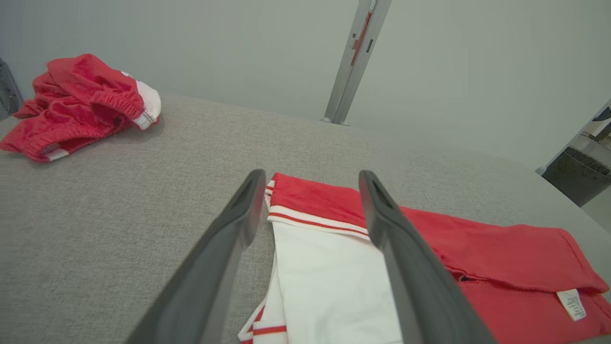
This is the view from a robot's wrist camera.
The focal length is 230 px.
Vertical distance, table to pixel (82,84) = 1.8in
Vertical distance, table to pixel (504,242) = 0.7in
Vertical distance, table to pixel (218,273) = 5.5in
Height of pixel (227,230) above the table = 5.5in
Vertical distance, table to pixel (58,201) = 0.0in
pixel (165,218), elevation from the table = 0.0in
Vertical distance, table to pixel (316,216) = 0.8in
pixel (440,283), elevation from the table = 6.2in
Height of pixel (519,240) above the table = 0.7in
